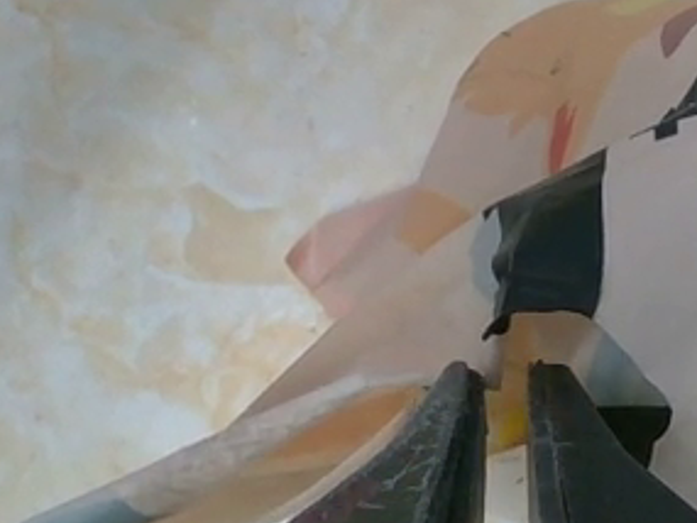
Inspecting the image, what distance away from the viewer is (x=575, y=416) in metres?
0.117

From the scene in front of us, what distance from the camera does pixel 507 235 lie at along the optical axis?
14.9 centimetres

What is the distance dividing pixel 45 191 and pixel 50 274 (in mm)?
26

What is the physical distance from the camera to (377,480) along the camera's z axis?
0.331 ft

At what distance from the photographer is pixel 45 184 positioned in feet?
1.165

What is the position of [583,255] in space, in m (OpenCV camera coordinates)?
(0.033, -0.001, 0.143)

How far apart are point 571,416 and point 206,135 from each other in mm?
246

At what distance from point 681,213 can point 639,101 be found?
0.033m

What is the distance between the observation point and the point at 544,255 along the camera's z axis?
0.473ft

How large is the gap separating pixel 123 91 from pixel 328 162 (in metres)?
0.069

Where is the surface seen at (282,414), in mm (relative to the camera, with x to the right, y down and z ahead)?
(-9, 23, 164)

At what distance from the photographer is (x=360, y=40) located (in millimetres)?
338

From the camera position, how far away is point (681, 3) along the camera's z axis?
7.09 inches

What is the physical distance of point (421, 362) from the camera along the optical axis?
15.7 centimetres

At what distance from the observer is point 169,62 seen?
1.144 feet

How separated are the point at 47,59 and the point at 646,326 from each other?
0.263 meters

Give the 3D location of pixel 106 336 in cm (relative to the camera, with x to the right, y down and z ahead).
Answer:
(-7.4, 2.3, 35.1)
